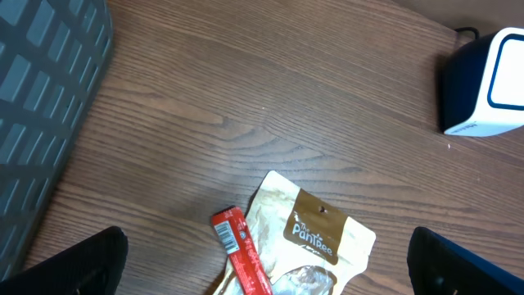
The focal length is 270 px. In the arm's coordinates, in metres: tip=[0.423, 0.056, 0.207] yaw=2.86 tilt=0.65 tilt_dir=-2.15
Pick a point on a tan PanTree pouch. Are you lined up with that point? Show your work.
Tan PanTree pouch: pixel (313, 244)
Where the gripper would land if lowered straight down: (221, 206)
Gap right in the image ≈ 0.099 m
Gap up in the image ≈ -0.040 m
Image right, in the arm's axes = (cos(yaw), sin(yaw)) = (cos(2.86), sin(2.86)) = (-0.961, 0.278)
Image up, in the arm's axes = (-sin(yaw), cos(yaw)) = (-0.278, -0.961)
Move = gap right * image right + gap up * image up = 0.099 * (-0.961, 0.278) + (-0.040) * (-0.278, -0.961) = (-0.084, 0.066) m
Goal = tip + move = (0.423, 0.056) + (-0.084, 0.066) = (0.339, 0.122) m
Length of the move = sqrt((-0.084)^2 + 0.066^2) = 0.107 m
Lined up (within 0.02 m)? 0.107 >= 0.02, so no
